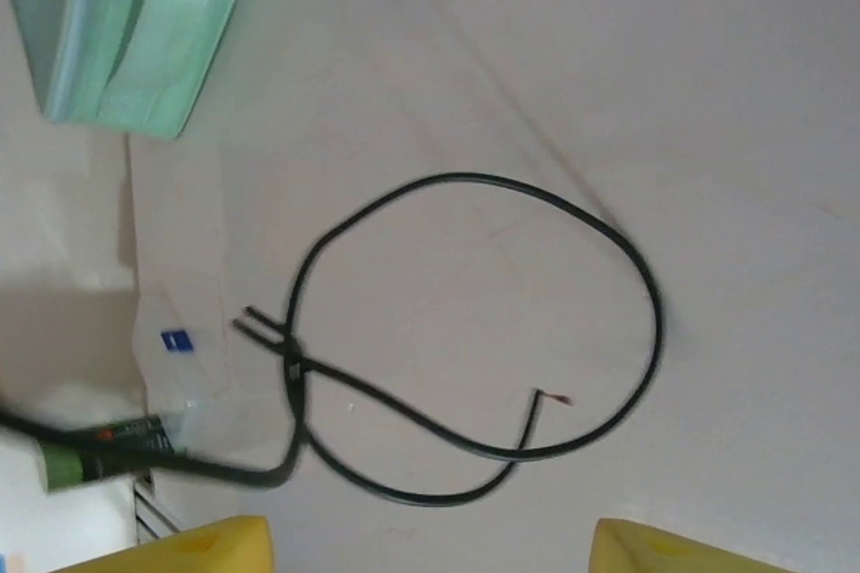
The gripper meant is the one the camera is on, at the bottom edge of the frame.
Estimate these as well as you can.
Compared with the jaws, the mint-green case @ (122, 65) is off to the left.
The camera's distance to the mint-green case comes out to 356mm.
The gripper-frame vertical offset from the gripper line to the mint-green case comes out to 71mm up.
